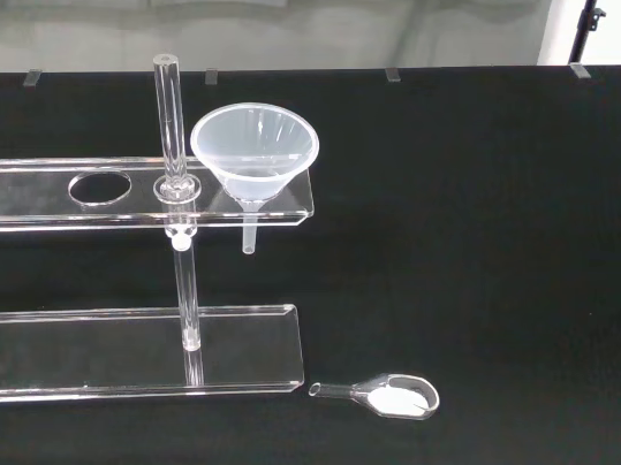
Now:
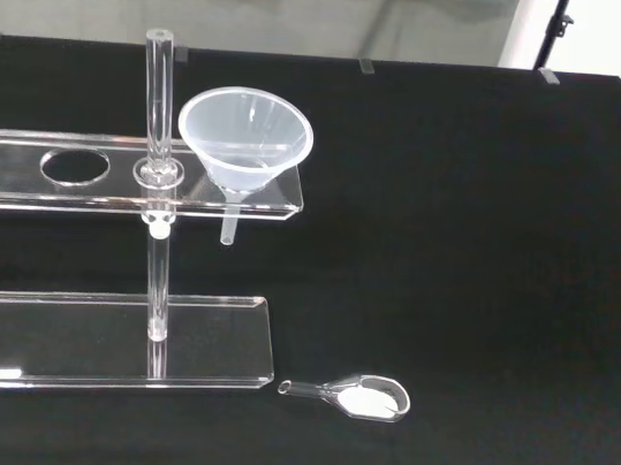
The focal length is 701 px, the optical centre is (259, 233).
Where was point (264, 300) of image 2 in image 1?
[294, 308]
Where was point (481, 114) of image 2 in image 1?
[509, 113]
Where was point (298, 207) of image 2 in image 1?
[309, 212]
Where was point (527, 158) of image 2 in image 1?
[557, 153]
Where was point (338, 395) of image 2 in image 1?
[368, 395]
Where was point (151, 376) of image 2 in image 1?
[188, 385]
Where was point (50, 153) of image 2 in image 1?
[77, 177]
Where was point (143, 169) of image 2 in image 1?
[162, 186]
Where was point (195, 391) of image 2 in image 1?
[229, 397]
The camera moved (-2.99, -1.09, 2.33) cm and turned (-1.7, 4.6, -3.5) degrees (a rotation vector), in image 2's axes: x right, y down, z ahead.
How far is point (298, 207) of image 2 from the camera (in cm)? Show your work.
Match in image 1: (309, 212)
Lens distortion: small
With the camera's turn undone = (309, 212) rotated by (1.7, -4.6, 3.5) degrees = (255, 193)
Disparity in x = 255 - 298 = -43 px
Pixels from centre = 255 - 259 = -4 px
Depth = (focal length * move right - pixels from centre * move ahead) / disparity = (701 * (-2.99) - (-4) * 2.33) / (-43) = (-2095.99 - (-9.32)) / (-43) = -2086.67 / (-43) = 48.5 cm
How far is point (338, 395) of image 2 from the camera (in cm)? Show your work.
Match in image 1: (368, 395)
Lens distortion: small
With the camera's turn undone = (368, 395) rotated by (1.7, -4.6, 3.5) degrees = (301, 376)
Disparity in x = 301 - 338 = -37 px
Pixels from centre = 301 - 259 = 42 px
Depth = (focal length * move right - pixels from centre * move ahead) / disparity = (701 * (-2.99) - 42 * 2.33) / (-37) = (-2095.99 - 97.86) / (-37) = -2193.85 / (-37) = 59.3 cm
